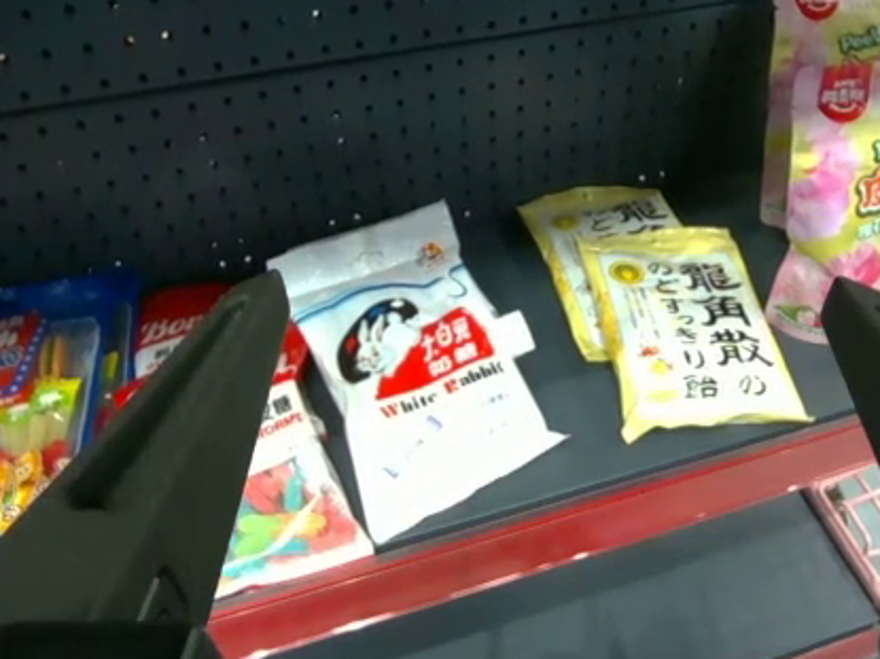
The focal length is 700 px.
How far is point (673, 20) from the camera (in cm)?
54.6
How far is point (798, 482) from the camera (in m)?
0.49
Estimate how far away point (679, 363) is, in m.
0.48
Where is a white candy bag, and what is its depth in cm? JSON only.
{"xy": [408, 335], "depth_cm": 47.5}
